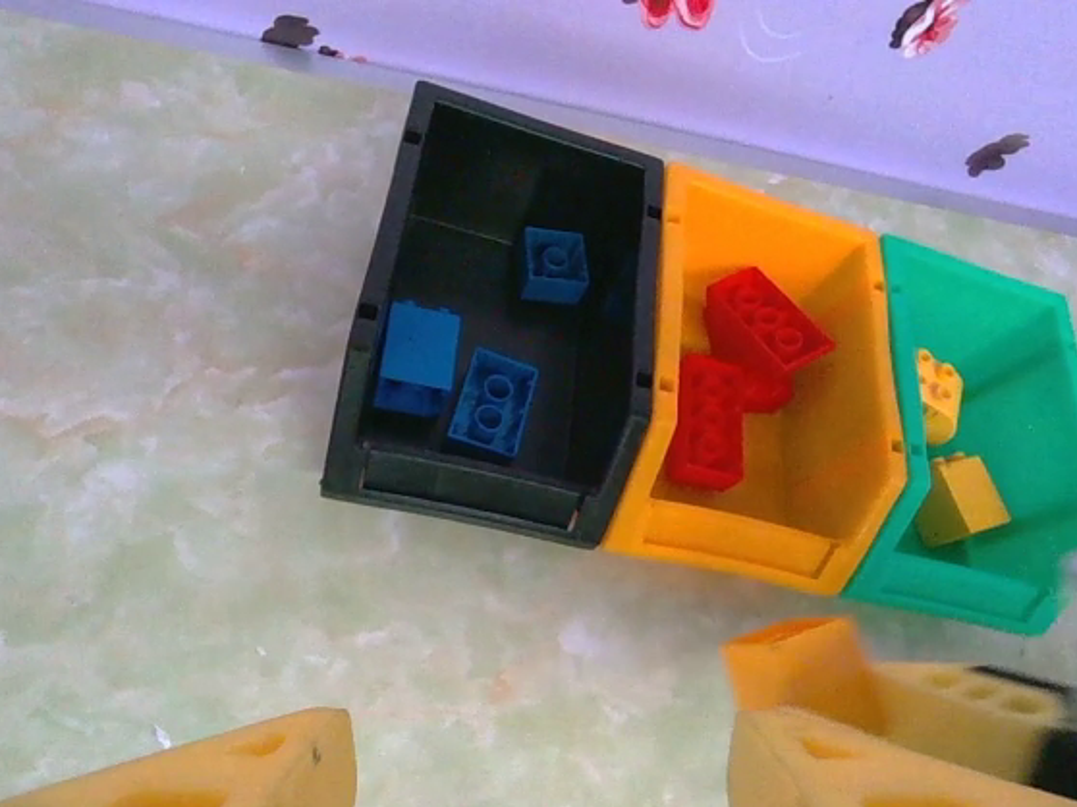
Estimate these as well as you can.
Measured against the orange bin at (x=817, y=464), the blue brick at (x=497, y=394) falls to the left in the image.
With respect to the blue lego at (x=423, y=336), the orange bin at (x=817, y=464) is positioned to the right in the frame.
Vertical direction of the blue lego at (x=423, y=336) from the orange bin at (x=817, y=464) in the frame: up
